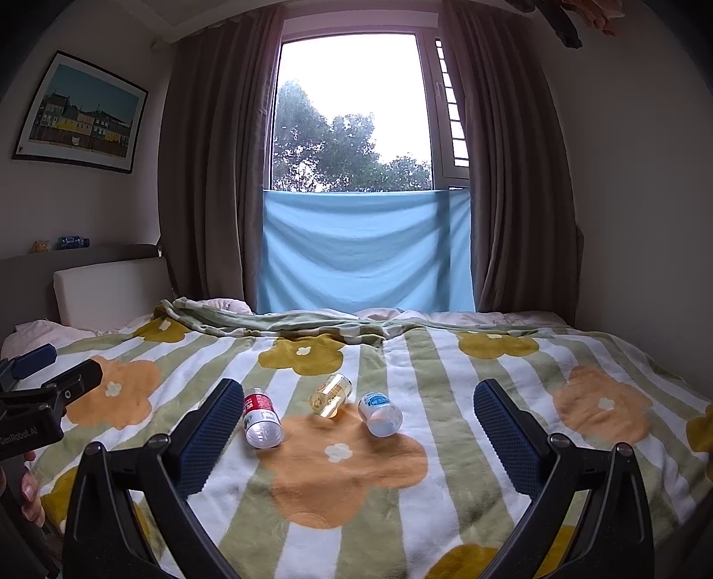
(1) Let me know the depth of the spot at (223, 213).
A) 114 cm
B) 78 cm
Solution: A)
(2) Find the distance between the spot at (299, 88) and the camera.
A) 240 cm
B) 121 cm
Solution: B)
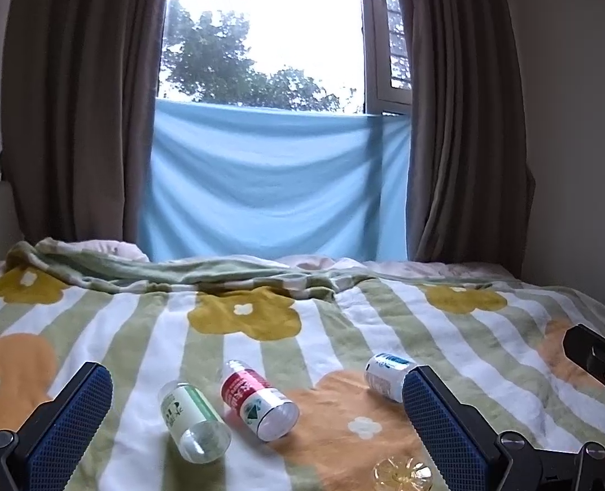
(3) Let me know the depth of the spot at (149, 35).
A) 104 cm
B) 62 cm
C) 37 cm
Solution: A)
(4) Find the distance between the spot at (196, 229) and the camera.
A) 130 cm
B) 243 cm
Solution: A)
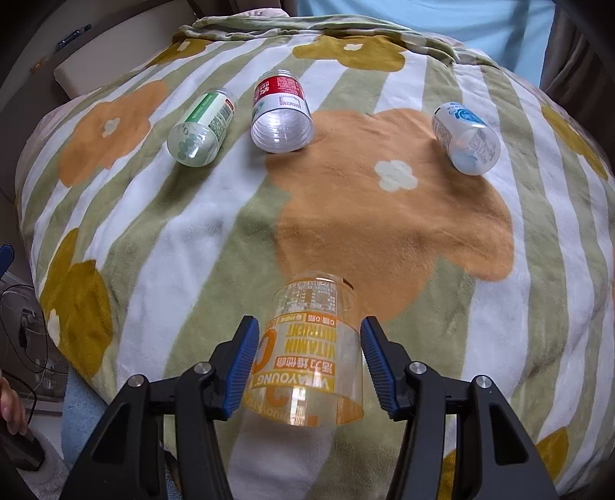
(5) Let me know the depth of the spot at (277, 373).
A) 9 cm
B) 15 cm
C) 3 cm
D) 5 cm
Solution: A)
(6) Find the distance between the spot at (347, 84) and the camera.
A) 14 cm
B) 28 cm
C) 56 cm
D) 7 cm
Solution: B)
